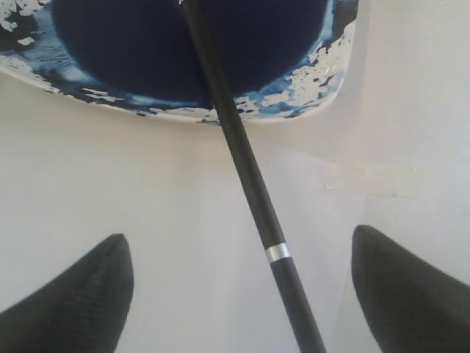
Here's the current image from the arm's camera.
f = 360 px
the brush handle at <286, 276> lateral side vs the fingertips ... right
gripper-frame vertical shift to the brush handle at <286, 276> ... down: 17 mm
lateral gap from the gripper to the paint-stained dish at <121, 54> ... left: 74 mm
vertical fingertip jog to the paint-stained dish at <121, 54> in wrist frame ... up: 55 mm
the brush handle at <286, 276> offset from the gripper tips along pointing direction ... 15 mm
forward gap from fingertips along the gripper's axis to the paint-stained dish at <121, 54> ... 151 mm
